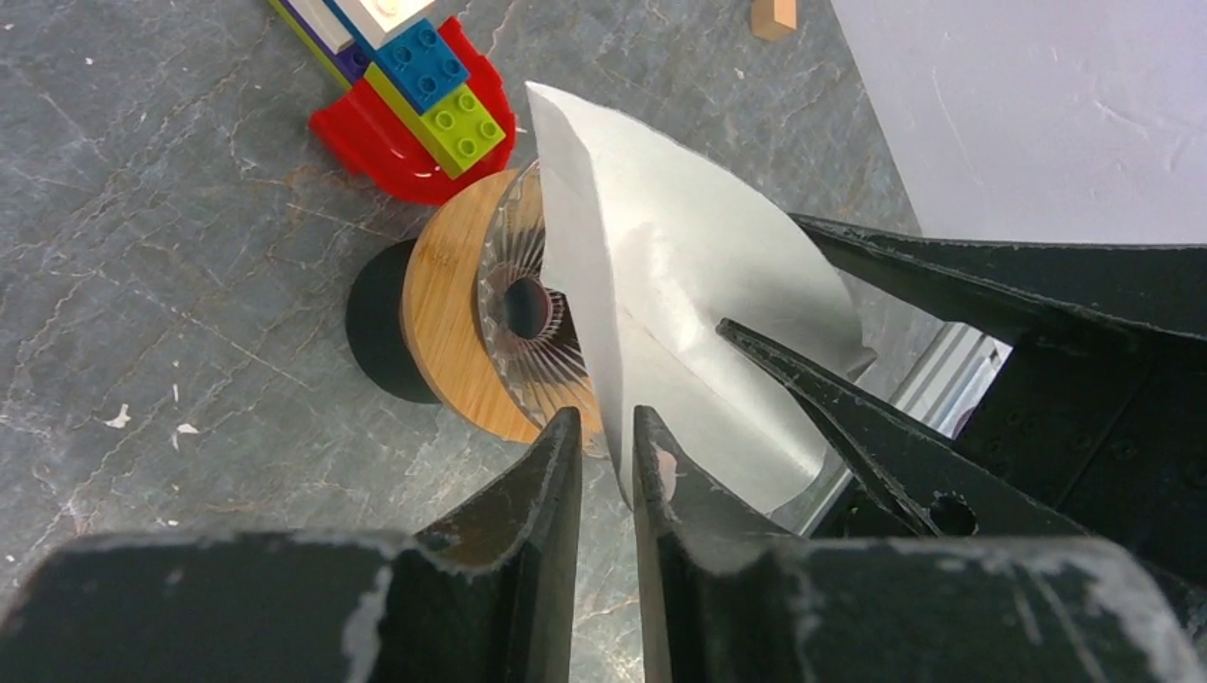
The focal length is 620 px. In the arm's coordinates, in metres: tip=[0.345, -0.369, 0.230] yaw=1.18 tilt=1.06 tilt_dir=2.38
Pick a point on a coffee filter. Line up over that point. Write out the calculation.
Coffee filter: at (685, 285)
Where the gripper would land: (492, 411)
Error right in the picture ≈ 0.022 m
Error up in the picture ≈ 0.034 m
Picture right, in the arm's axes = (cos(yaw), sin(yaw)) = (cos(1.18), sin(1.18)) = (0.381, 0.925)
Picture up, in the arm's axes = (-sin(yaw), cos(yaw)) = (-0.925, 0.381)
Move = error right × picture right + error up × picture up = 0.022 × (0.381, 0.925) + 0.034 × (-0.925, 0.381) = (-0.023, 0.033) m
Goal = tip + move = (0.345, -0.369) + (-0.023, 0.033) = (0.322, -0.336) m
Length of the move = √((-0.023)² + 0.033²) = 0.040 m
Lined up before moving (within 0.02 m)? 0.040 ≥ 0.02, so no
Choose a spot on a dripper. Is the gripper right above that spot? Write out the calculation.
Dripper: at (457, 327)
Where the gripper would land: (492, 411)
Error right in the picture ≈ -0.013 m
Error up in the picture ≈ 0.028 m
Picture right, in the arm's axes = (cos(yaw), sin(yaw)) = (cos(1.18), sin(1.18)) = (0.381, 0.925)
Picture up, in the arm's axes = (-sin(yaw), cos(yaw)) = (-0.925, 0.381)
Move = error right × picture right + error up × picture up = -0.013 × (0.381, 0.925) + 0.028 × (-0.925, 0.381) = (-0.031, -0.001) m
Goal = tip + move = (0.345, -0.369) + (-0.031, -0.001) = (0.314, -0.370) m
Length of the move = √((-0.031)² + (-0.001)²) = 0.031 m
Lined up (within 0.02 m)? 0.031 ≥ 0.02, so no
